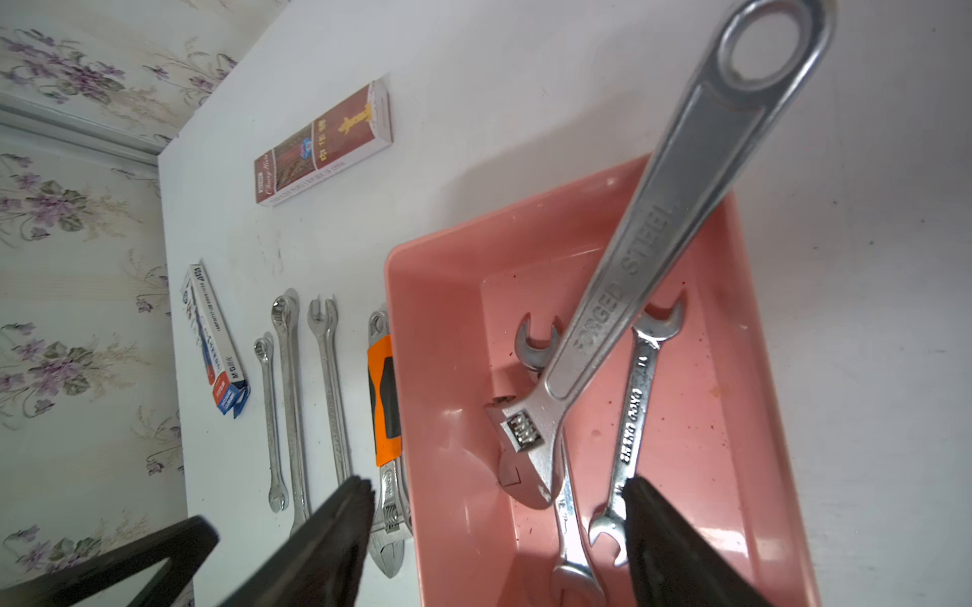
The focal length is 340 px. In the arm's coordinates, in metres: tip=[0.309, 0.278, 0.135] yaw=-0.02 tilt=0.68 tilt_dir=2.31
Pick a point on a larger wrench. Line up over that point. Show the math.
Larger wrench: pixel (285, 304)
Going straight down, the gripper lands at: (592, 393)
Error right in the image ≈ -0.319 m
Error up in the image ≈ 0.049 m
Image right, in the arm's axes = (cos(yaw), sin(yaw)) = (cos(-0.02), sin(-0.02)) = (1.000, -0.020)
Image up, in the arm's axes = (-sin(yaw), cos(yaw)) = (0.020, 1.000)
Move = error right × image right + error up × image up = -0.319 × (1.000, -0.020) + 0.049 × (0.020, 1.000) = (-0.318, 0.055) m
Target = tip + move = (0.309, 0.278) + (-0.318, 0.055) = (-0.009, 0.333) m
Length of the move = √((-0.318)² + 0.055²) = 0.323 m
Already lined up (within 0.02 m)? 0.323 ≥ 0.02, so no
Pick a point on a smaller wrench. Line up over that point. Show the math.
Smaller wrench: pixel (322, 323)
Going straight down, the gripper lands at: (592, 393)
Error right in the image ≈ -0.260 m
Error up in the image ≈ 0.032 m
Image right, in the arm's axes = (cos(yaw), sin(yaw)) = (cos(-0.02), sin(-0.02)) = (1.000, -0.020)
Image up, in the arm's axes = (-sin(yaw), cos(yaw)) = (0.020, 1.000)
Move = error right × image right + error up × image up = -0.260 × (1.000, -0.020) + 0.032 × (0.020, 1.000) = (-0.259, 0.037) m
Target = tip + move = (0.309, 0.278) + (-0.259, 0.037) = (0.050, 0.315) m
Length of the move = √((-0.259)² + 0.037²) = 0.262 m
Already lined up (within 0.02 m)? 0.262 ≥ 0.02, so no
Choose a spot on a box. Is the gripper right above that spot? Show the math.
Box: pixel (349, 133)
Going straight down, the gripper lands at: (592, 393)
Error right in the image ≈ -0.211 m
Error up in the image ≈ 0.192 m
Image right, in the arm's axes = (cos(yaw), sin(yaw)) = (cos(-0.02), sin(-0.02)) = (1.000, -0.020)
Image up, in the arm's axes = (-sin(yaw), cos(yaw)) = (0.020, 1.000)
Move = error right × image right + error up × image up = -0.211 × (1.000, -0.020) + 0.192 × (0.020, 1.000) = (-0.207, 0.196) m
Target = tip + move = (0.309, 0.278) + (-0.207, 0.196) = (0.102, 0.474) m
Length of the move = √((-0.207)² + 0.196²) = 0.285 m
Lined up (within 0.02 m)? 0.285 ≥ 0.02, so no
